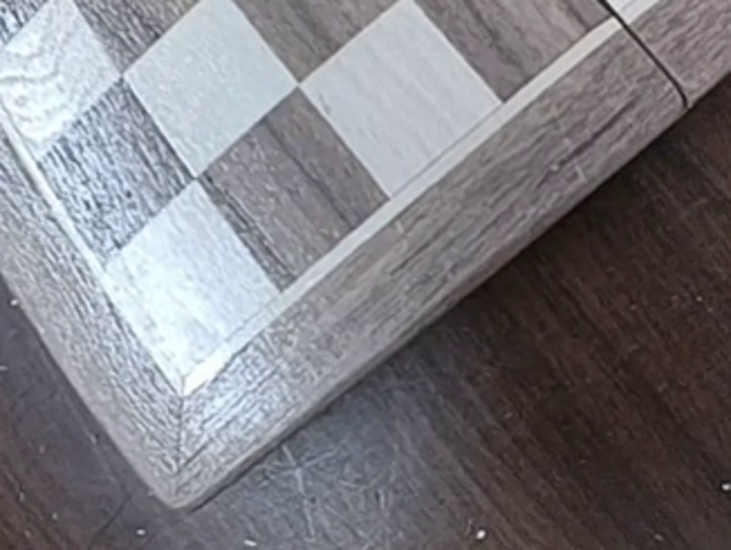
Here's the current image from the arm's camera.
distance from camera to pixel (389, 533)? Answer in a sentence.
The camera is separated from pixel (389, 533) by 18.0 cm.

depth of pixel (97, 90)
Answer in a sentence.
The camera sees pixel (97, 90) at a depth of 16.3 cm.

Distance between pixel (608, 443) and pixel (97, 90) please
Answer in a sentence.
Pixel (97, 90) lies at a distance from pixel (608, 443) of about 14.2 cm.

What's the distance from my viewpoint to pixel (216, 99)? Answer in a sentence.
The z-distance from the camera to pixel (216, 99) is 15.7 cm.

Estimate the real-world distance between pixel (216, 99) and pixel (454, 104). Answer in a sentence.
Measured point to point, pixel (216, 99) and pixel (454, 104) are 5.1 cm apart.

